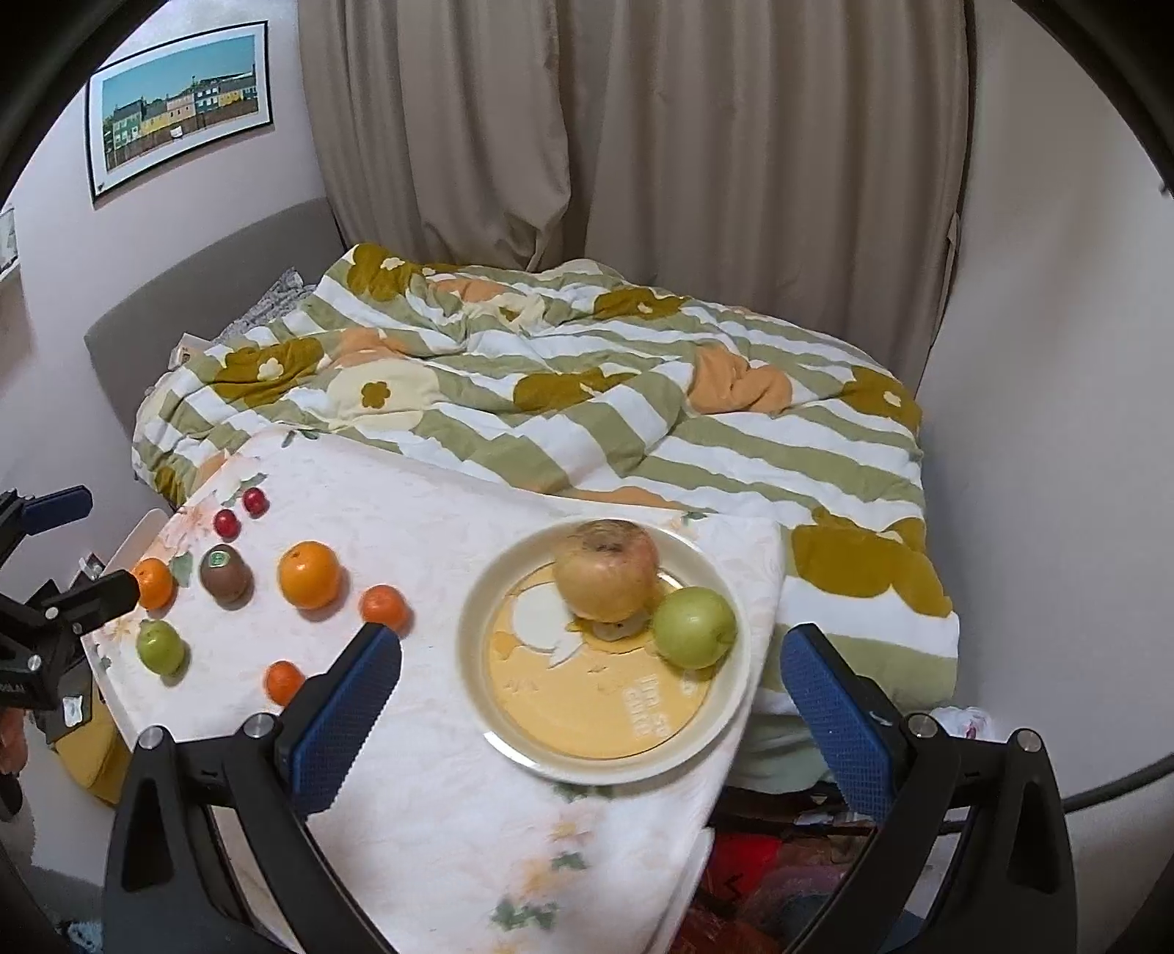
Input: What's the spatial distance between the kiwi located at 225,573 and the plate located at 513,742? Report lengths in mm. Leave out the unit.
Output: 305
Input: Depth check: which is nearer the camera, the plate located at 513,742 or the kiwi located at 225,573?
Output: plate
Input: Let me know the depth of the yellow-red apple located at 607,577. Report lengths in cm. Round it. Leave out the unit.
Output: 28
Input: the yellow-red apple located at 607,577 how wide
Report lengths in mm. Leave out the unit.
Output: 69
